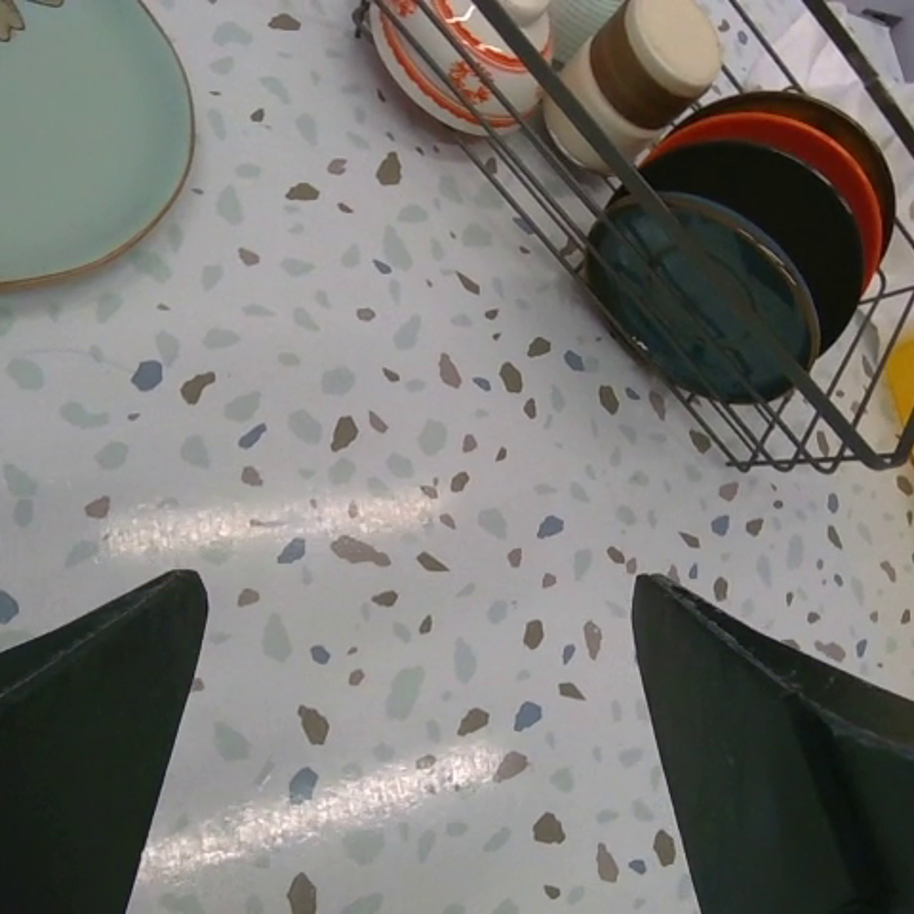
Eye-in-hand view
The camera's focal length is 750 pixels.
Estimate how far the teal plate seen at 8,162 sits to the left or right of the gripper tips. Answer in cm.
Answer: left 19.2 cm
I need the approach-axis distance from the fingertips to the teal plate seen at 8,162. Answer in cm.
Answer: about 24.0 cm
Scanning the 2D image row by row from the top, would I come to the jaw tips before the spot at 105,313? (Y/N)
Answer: N
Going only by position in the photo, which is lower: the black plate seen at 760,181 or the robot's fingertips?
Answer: the robot's fingertips
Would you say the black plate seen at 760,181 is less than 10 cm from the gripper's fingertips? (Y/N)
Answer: N
